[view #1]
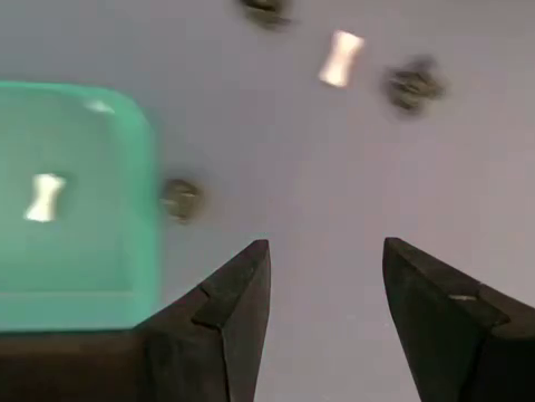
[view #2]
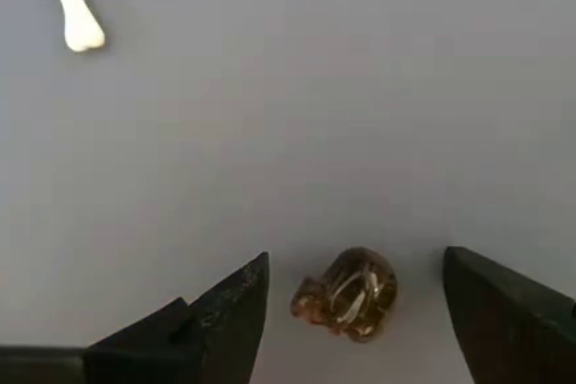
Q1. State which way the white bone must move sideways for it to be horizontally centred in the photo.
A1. right

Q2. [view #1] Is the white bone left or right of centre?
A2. left

